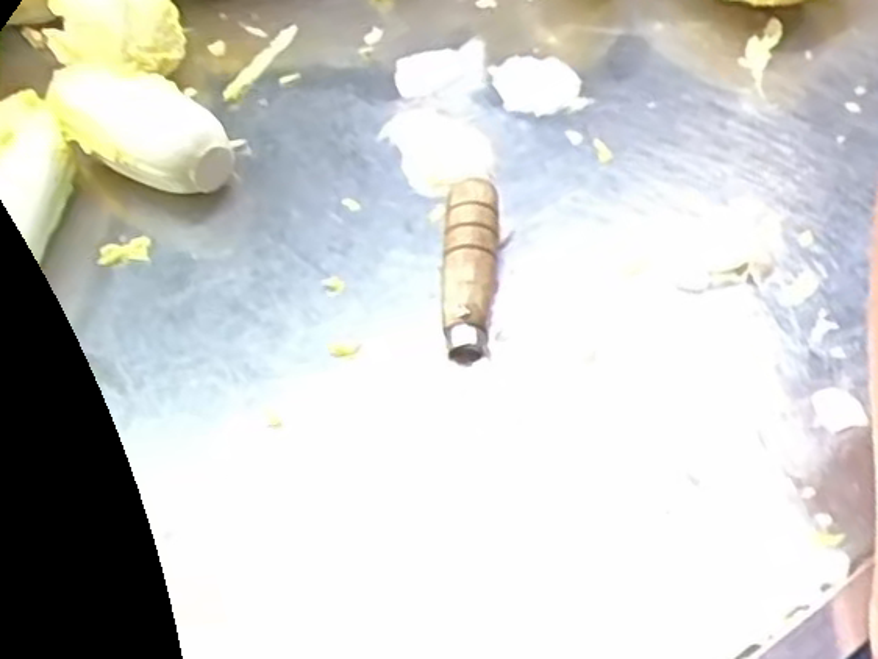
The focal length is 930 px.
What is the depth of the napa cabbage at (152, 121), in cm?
50.1
